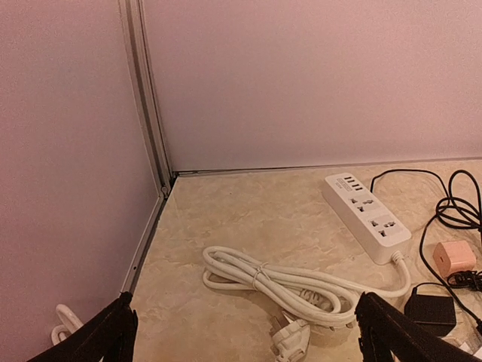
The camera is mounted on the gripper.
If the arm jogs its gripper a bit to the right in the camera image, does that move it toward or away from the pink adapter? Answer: toward
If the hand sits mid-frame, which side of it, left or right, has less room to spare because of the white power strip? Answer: right
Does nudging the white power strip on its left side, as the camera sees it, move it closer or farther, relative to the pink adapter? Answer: closer
